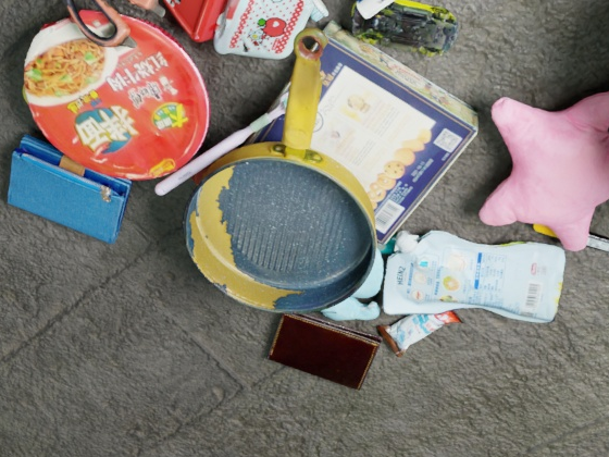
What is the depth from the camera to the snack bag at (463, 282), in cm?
109.0
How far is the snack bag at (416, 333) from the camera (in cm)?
115.0
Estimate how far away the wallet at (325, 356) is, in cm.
119.4
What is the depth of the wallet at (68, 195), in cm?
112.4
